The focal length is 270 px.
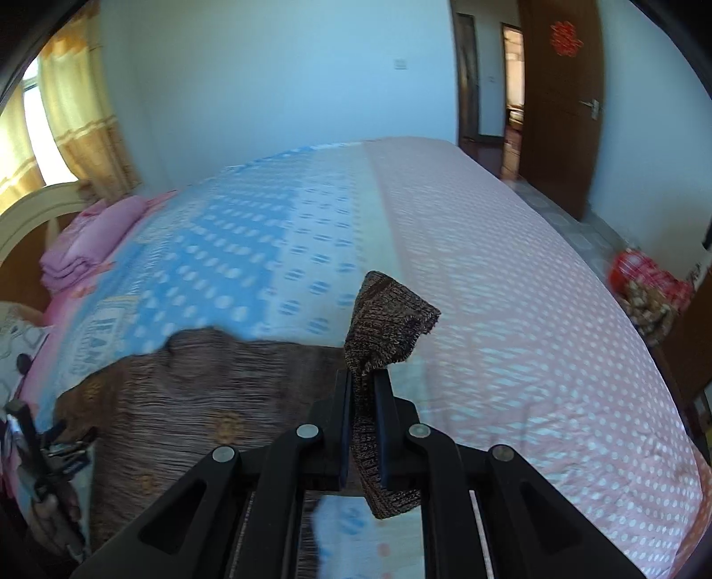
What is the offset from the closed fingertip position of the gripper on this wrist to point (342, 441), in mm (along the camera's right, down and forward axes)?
(-7, 6, -50)

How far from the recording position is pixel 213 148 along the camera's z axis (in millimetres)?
1682

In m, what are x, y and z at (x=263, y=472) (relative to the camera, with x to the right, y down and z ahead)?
(-0.027, 0.046, 0.062)

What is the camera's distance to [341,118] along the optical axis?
5.517 feet

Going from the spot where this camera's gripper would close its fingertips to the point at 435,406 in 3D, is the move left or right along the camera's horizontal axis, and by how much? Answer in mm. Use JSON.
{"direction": "right", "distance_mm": 87}

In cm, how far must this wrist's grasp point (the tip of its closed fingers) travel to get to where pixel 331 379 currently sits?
20.4

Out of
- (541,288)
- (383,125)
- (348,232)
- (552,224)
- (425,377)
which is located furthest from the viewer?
(383,125)

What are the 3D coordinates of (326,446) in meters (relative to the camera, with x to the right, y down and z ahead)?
(-0.011, 0.044, 0.078)

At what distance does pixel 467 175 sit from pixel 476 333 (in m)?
0.615

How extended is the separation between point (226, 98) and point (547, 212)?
8.433 feet

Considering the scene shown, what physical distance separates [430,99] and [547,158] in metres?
1.110

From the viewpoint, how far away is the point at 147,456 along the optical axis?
265 mm

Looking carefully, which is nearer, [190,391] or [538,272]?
[190,391]

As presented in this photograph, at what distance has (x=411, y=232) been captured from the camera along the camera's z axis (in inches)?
20.84

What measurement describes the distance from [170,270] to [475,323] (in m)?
0.692

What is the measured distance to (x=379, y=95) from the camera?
5.161 feet

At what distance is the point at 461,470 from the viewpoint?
0.061 meters

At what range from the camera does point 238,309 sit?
0.436 metres

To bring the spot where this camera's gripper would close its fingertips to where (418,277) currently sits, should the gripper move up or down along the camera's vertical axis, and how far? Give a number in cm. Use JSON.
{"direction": "up", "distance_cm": 8.5}

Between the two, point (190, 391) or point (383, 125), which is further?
point (383, 125)

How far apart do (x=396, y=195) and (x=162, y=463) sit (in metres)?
0.740

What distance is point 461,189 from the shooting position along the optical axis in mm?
658

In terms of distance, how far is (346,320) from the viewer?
39.5cm

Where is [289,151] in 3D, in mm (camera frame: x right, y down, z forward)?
(-349, -765, 1153)

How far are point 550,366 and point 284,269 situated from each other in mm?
467

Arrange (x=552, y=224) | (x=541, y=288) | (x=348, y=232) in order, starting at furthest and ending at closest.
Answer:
1. (x=552, y=224)
2. (x=348, y=232)
3. (x=541, y=288)

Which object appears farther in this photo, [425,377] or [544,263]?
[544,263]
